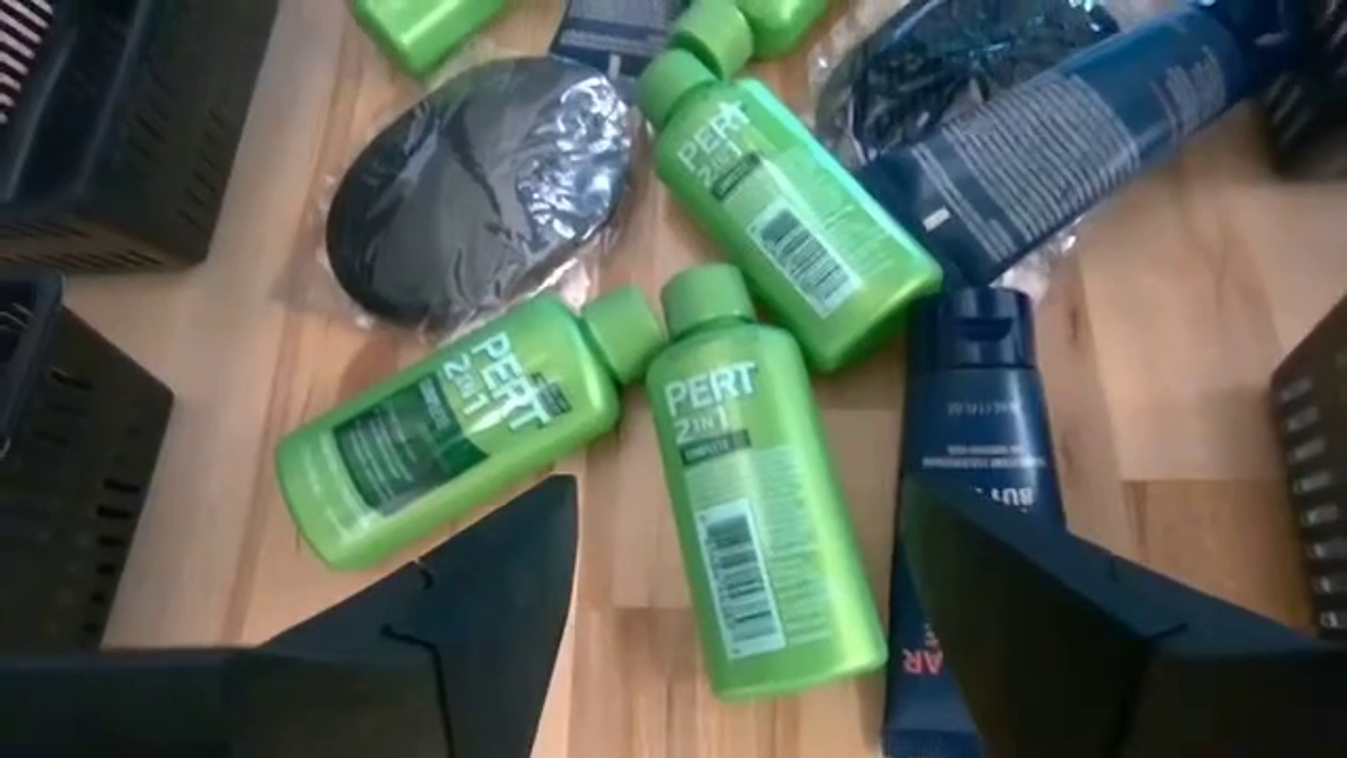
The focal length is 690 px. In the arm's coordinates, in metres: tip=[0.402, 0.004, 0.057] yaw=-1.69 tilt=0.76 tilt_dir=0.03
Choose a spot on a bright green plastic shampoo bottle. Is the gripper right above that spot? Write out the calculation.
Bright green plastic shampoo bottle: at (762, 506)
Going straight down, the gripper lands at: (762, 536)
Error right in the image ≈ 0.000 m
Error up in the image ≈ 0.006 m
Image right, in the arm's axes = (cos(yaw), sin(yaw)) = (cos(-1.69), sin(-1.69)) = (-0.119, -0.993)
Image up, in the arm's axes = (-sin(yaw), cos(yaw)) = (0.993, -0.119)
Move = error right × image right + error up × image up = 0.000 × (-0.119, -0.993) + 0.006 × (0.993, -0.119) = (0.006, -0.001) m
Goal = tip + move = (0.402, 0.004) + (0.006, -0.001) = (0.408, 0.003) m
Length of the move = √(0.006² + (-0.001)²) = 0.006 m
Lined up (within 0.02 m)? 0.006 < 0.02, so yes
